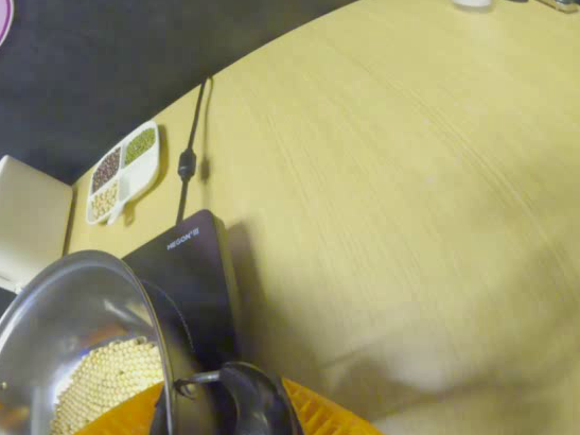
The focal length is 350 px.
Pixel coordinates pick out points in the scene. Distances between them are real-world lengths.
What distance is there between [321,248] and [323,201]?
0.159 ft

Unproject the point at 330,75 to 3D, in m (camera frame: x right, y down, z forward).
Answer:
(0.054, -0.186, 0.365)

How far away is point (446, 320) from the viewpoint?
199 millimetres

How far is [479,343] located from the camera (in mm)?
179

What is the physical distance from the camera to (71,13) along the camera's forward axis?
0.989 feet

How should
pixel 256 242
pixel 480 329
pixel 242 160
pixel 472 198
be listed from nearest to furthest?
pixel 480 329 < pixel 472 198 < pixel 256 242 < pixel 242 160

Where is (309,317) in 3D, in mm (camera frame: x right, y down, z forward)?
(16, 84, 245)

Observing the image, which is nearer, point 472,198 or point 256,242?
point 472,198

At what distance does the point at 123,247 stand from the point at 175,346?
304 millimetres

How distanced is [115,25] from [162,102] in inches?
6.70

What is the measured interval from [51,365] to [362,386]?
10.18 inches

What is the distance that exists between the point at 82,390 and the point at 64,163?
1.580 ft

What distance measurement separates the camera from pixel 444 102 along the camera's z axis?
10.98 inches

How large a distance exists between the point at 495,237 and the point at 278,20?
432mm

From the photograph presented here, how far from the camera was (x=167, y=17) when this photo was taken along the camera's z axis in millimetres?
370

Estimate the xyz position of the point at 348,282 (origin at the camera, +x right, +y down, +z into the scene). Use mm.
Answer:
(44, 53, 246)

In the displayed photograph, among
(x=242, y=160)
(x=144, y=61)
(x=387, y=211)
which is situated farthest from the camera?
(x=144, y=61)

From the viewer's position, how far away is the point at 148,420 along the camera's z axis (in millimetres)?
92

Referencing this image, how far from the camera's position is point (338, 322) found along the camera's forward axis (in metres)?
0.234

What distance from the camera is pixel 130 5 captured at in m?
0.332

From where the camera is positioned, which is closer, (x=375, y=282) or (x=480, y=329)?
(x=480, y=329)

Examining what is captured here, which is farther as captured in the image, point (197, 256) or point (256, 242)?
point (256, 242)

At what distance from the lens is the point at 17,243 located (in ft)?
1.223
